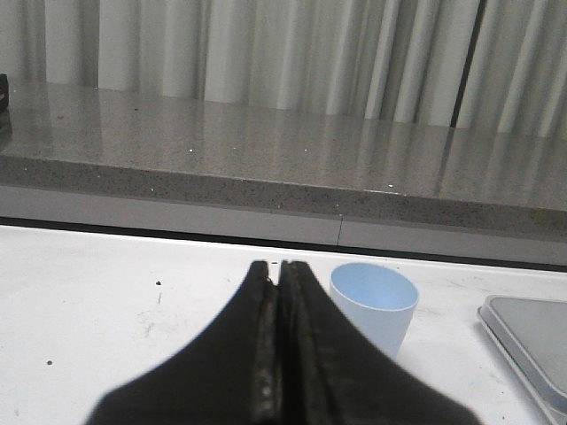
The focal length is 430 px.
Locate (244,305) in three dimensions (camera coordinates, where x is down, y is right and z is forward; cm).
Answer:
(2.4, -0.9, 9.5)

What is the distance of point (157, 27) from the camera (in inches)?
43.68

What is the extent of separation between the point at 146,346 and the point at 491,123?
113.5cm

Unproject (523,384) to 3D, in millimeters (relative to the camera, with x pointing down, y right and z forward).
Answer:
(173, 216, 396)

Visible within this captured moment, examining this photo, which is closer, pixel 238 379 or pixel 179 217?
pixel 238 379

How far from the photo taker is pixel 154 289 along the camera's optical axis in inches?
18.70

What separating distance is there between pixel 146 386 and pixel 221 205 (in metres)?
0.53

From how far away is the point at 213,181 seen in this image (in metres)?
0.57

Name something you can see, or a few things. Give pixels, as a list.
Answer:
- cup [372, 305]

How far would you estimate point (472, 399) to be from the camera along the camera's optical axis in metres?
0.37

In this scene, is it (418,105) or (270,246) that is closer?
(270,246)

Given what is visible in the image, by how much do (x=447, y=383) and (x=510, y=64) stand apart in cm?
103.4

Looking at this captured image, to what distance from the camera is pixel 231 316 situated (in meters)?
0.09

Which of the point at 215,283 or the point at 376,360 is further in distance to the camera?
the point at 215,283

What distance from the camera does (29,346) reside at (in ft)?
1.22

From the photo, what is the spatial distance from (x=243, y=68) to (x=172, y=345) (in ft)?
2.92

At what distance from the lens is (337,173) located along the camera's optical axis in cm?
63.6

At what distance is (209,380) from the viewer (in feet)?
0.21
